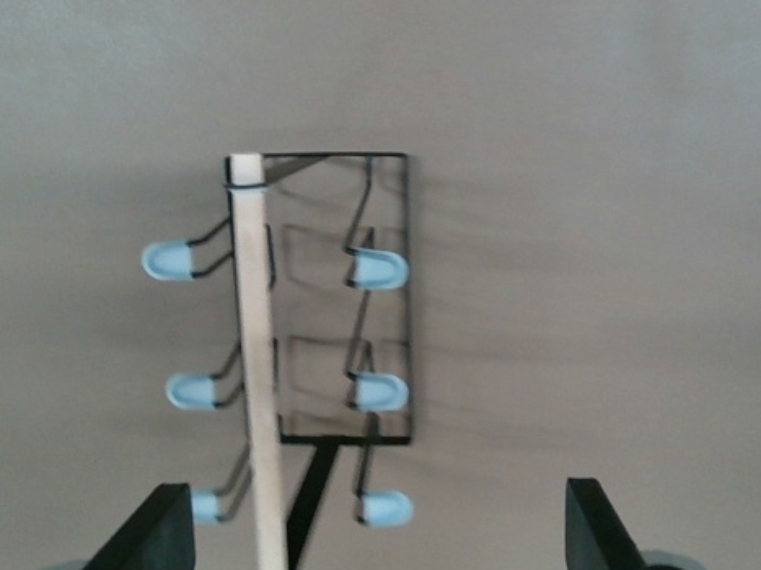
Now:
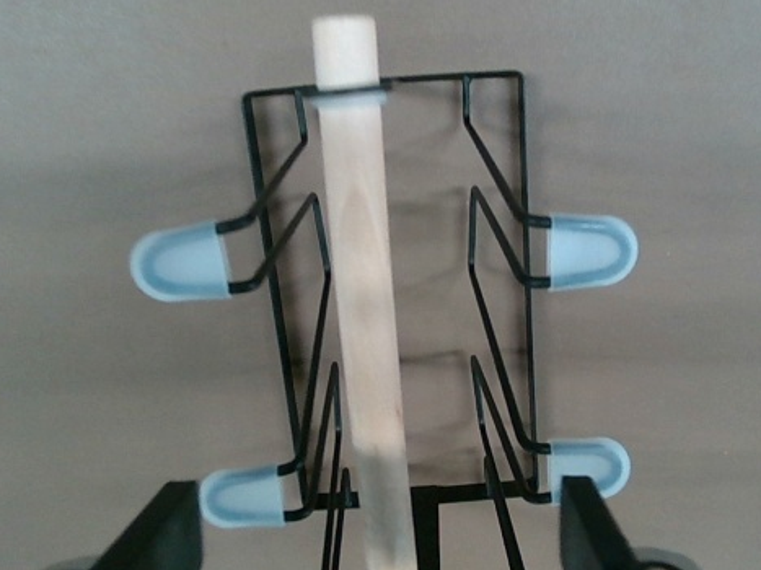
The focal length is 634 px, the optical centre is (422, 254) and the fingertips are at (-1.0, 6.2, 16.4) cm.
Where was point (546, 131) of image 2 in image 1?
[425, 193]
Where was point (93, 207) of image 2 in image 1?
[120, 214]
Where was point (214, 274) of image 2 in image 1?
[184, 267]
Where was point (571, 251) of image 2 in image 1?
[369, 267]
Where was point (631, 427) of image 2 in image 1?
[481, 403]
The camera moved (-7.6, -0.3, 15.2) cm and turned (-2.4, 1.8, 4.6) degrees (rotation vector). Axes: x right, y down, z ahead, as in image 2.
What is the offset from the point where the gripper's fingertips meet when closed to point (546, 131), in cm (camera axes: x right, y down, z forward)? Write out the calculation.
In image 1: (425, 193)
Lens distortion: small
With the camera's turn undone = (425, 193) rotated by (2.4, -1.8, -4.6) degrees = (399, 167)
Parallax in x = 399 - 546 = -147 px
Pixels from centre = 399 - 422 = -23 px
Depth = (focal length * move right - pixels from centre * move ahead) / parallax = (634 * (-7.6) - (-23) * 15.2) / (-147) = (-4818.4 - (-349.6)) / (-147) = -4468.8 / (-147) = 30.4 cm
Right of the camera = (x - centre x) * depth / focal length = (546 - 422) * 30.4 / 634 = 5.9 cm
Down from the camera = (y - centre y) * depth / focal length = (131 - 254) * 30.4 / 634 = -5.9 cm
From the fingertips = (right, down, depth) - fingertips = (5.9, -5.9, 30.4) - (-1.0, 6.2, 16.4) = (6.9, -12.1, 14.0) cm
Between the fingers? no
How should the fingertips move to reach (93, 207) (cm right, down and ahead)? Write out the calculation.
In image 1: (120, 214)
Lens distortion: small
With the camera's turn undone = (120, 214) rotated by (2.4, -1.8, -4.6) degrees = (91, 212)
Parallax in y = 212 - 207 = 5 px, too small to triangulate
Depth by eye ~ 31.2 cm
Right of the camera = (x - centre x) * depth / focal length = (93 - 422) * 31.2 / 634 = -16.2 cm
Down from the camera = (y - centre y) * depth / focal length = (207 - 254) * 31.2 / 634 = -2.3 cm
From the fingertips = (right, down, depth) - fingertips = (-16.2, -2.3, 31.2) - (-1.0, 6.2, 16.4) = (-15.2, -8.5, 14.8) cm
Between the fingers? no
